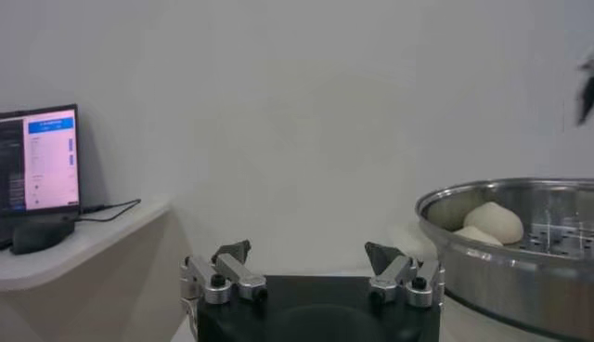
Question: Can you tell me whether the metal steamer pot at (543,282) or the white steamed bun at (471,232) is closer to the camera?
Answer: The metal steamer pot.

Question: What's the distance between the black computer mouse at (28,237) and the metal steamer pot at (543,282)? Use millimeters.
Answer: About 684 millimeters.

